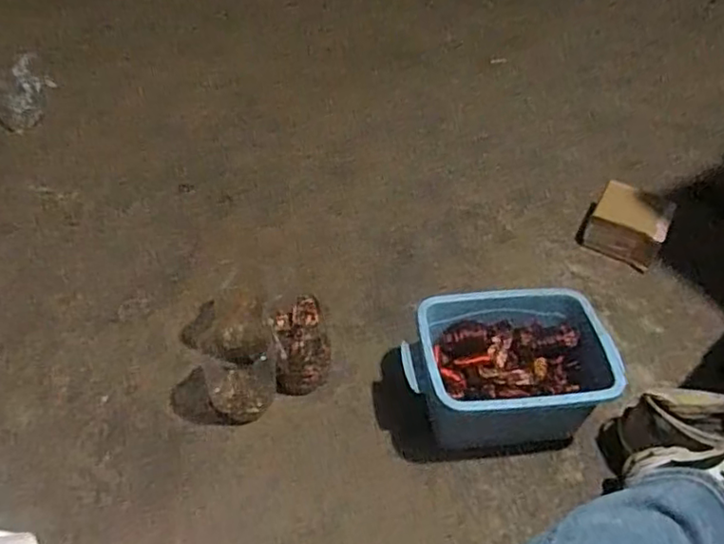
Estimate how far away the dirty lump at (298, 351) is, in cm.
97.5
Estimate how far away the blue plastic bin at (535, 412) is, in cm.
89.9
